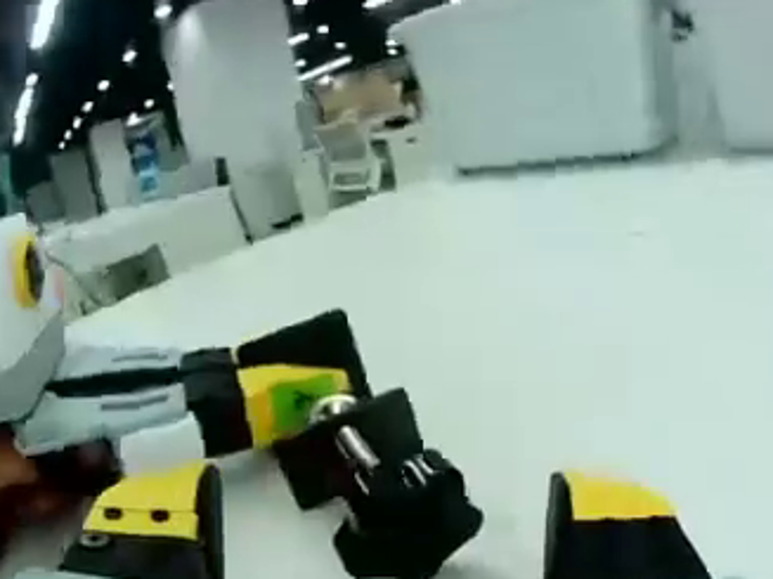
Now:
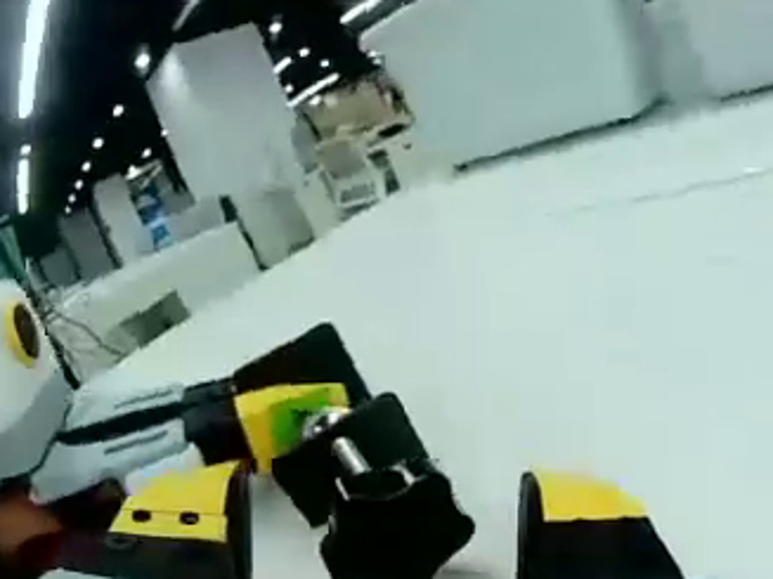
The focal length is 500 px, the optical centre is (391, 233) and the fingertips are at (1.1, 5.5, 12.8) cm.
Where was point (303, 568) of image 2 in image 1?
[295, 550]
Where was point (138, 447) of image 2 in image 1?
[135, 409]
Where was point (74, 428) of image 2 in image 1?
[66, 379]
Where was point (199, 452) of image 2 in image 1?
[198, 424]
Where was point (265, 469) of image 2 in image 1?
[264, 446]
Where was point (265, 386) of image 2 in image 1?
[267, 363]
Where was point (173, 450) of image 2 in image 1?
[171, 416]
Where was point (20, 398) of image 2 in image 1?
[17, 341]
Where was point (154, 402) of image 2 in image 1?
[151, 364]
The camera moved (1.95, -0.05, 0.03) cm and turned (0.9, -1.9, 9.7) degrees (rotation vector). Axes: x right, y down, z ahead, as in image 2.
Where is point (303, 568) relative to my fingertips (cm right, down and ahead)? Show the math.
In image 1: (295, 550)
Lens distortion: too large to triangulate
Depth by eye ≈ 13.7 cm
Right of the camera ≈ -2.9 cm
Down from the camera ≈ 11.1 cm
From the fingertips = (right, down, depth) - fingertips = (-2.9, 11.1, 13.7) - (1.1, 5.5, 12.8) = (-4.0, 5.6, 0.9) cm
Between the fingers? no
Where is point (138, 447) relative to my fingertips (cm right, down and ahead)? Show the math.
In image 1: (135, 409)
Lens distortion: too large to triangulate
Depth by eye ≈ 15.1 cm
Right of the camera ≈ -9.1 cm
Down from the camera ≈ 7.7 cm
From the fingertips = (right, down, depth) - fingertips = (-9.1, 7.7, 15.1) - (1.1, 5.5, 12.8) = (-10.2, 2.2, 2.3) cm
Between the fingers? no
